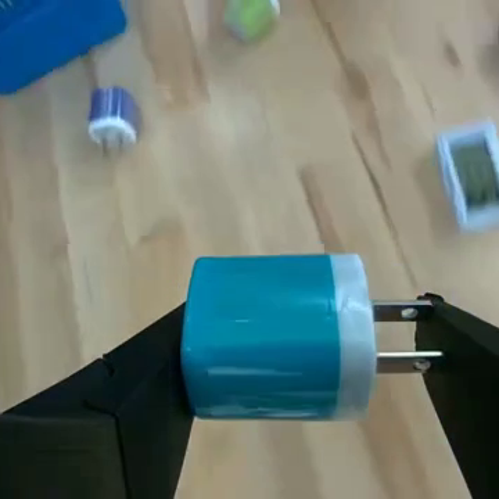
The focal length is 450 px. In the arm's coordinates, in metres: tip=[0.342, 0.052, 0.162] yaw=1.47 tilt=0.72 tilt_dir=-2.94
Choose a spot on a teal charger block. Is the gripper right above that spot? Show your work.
Teal charger block: at (279, 334)
Going straight down, the gripper lands at: (321, 323)
Offset right in the image ≈ -0.002 m
Offset up in the image ≈ -0.006 m
Image right, in the arm's axes = (cos(yaw), sin(yaw)) = (cos(1.47), sin(1.47)) = (0.101, 0.995)
Image up, in the arm's axes = (-sin(yaw), cos(yaw)) = (-0.995, 0.101)
Move = offset right × image right + offset up × image up = -0.002 × (0.101, 0.995) + (-0.006) × (-0.995, 0.101) = (0.006, -0.003) m
New position = tip + move = (0.342, 0.052) + (0.006, -0.003) = (0.348, 0.049) m
Length of the move = √(0.006² + (-0.003)²) = 0.007 m
Lined up (within 0.02 m)? 0.007 < 0.02, so yes
